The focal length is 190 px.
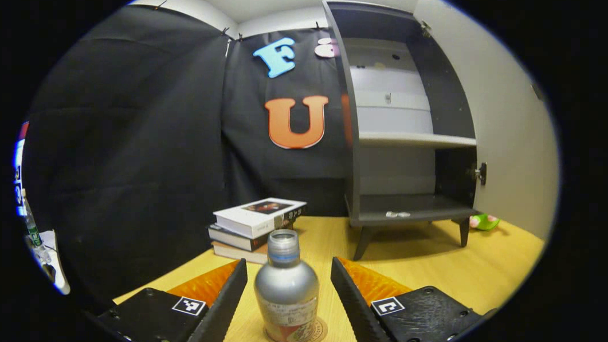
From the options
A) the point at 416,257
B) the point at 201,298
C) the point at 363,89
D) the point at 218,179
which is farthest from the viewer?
the point at 218,179

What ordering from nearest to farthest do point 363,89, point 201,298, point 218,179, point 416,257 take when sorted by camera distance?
point 201,298, point 416,257, point 363,89, point 218,179

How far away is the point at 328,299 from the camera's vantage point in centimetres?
25.5

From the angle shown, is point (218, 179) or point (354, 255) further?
point (218, 179)

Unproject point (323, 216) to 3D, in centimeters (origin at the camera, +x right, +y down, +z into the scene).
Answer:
(8.9, 23.1, 79.2)

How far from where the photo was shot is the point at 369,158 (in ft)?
1.942

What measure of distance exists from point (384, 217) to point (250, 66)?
107.3 cm

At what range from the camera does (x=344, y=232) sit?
589 mm

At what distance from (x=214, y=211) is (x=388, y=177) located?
0.765m

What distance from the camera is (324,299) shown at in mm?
257

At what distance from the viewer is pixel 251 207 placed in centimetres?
53.3

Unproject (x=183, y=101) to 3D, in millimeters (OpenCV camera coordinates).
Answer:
(-552, -383, 664)

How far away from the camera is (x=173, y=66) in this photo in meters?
0.596

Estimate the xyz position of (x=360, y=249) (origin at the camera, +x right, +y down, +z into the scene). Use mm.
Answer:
(142, 217, 400)

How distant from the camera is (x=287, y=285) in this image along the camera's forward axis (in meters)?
0.114

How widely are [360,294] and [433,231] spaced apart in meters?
0.609

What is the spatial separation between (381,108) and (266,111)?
53.3 cm

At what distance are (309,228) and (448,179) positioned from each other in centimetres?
53.4

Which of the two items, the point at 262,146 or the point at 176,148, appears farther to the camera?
the point at 262,146

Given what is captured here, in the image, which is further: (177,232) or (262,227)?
(177,232)

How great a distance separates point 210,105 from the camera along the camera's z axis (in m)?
0.768

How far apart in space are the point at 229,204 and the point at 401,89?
0.987 m

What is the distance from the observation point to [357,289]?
0.081 m
